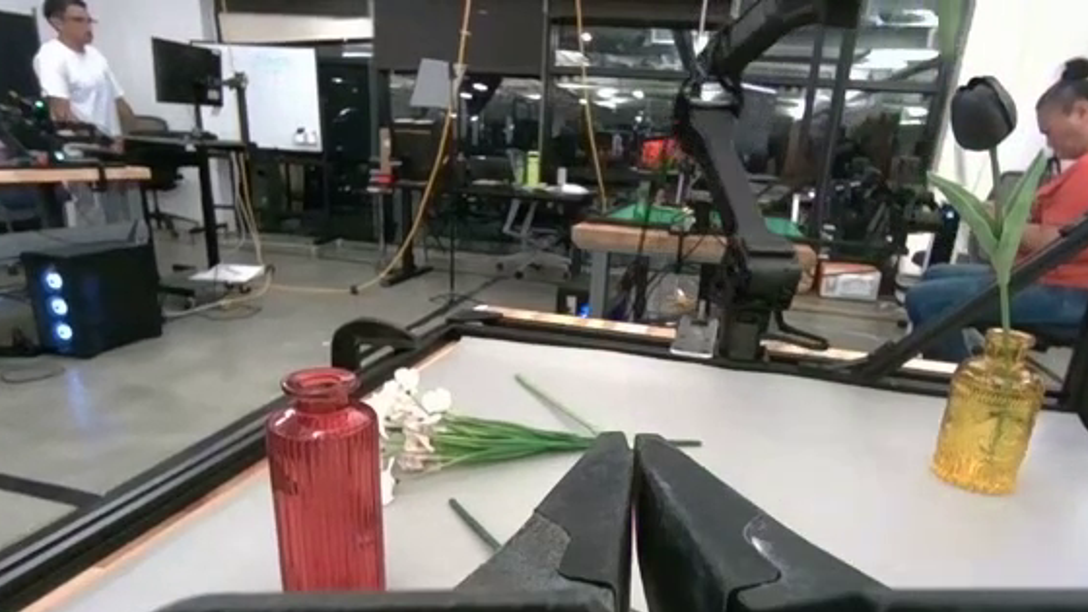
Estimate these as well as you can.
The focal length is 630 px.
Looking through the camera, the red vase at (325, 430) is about 28.8 centimetres away.
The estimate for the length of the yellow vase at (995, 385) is 13.2 centimetres.
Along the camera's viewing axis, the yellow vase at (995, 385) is 49.3 centimetres out.
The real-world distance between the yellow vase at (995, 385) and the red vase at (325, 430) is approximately 49.3 centimetres.
